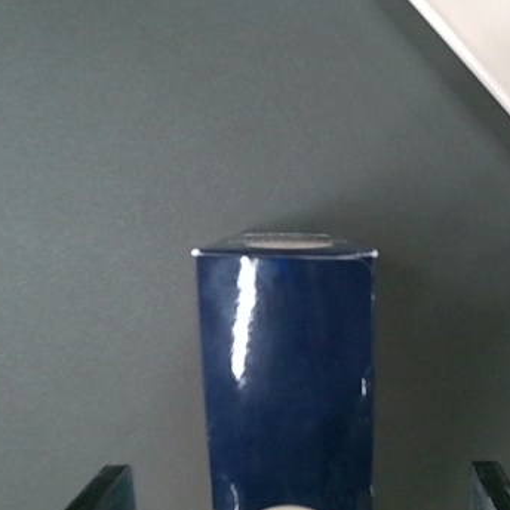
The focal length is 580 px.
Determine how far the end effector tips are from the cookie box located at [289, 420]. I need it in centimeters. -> 4.0 centimeters
